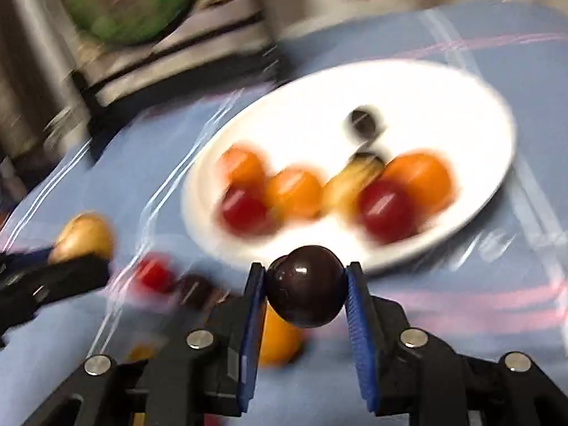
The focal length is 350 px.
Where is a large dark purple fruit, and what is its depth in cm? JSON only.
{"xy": [307, 281], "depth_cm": 10.9}
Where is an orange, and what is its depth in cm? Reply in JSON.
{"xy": [420, 172], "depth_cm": 19.5}
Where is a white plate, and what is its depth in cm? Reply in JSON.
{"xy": [439, 108], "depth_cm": 27.9}
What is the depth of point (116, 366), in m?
0.07
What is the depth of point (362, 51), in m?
0.44
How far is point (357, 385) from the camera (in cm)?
14.5
